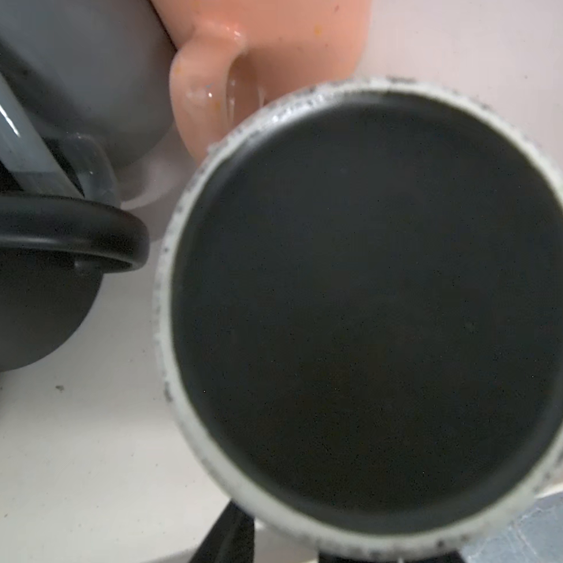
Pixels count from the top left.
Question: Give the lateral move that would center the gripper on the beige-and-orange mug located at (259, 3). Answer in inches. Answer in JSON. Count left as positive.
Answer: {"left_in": 0.7}

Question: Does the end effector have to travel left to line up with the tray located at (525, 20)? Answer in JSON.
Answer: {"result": false}

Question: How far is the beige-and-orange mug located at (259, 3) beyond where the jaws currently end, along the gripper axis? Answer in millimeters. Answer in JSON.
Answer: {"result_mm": 81}

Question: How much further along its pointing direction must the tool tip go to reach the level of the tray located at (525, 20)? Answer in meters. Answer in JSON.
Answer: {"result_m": 0.149}

